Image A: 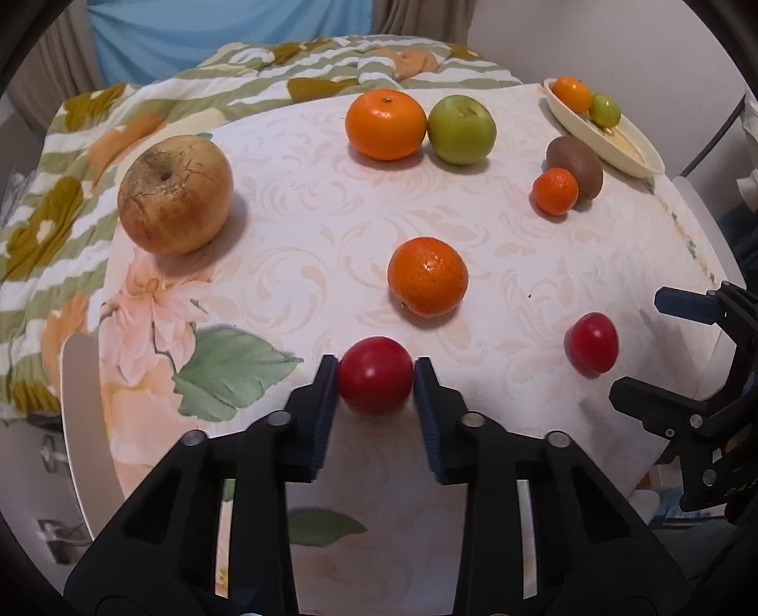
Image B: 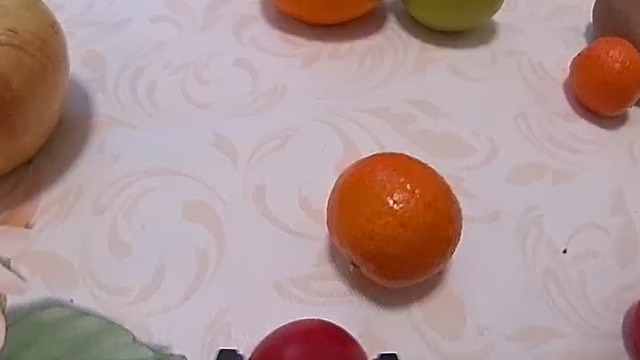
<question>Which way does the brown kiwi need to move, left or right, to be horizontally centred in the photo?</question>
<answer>Left</answer>
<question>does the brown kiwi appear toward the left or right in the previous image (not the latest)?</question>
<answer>Right</answer>
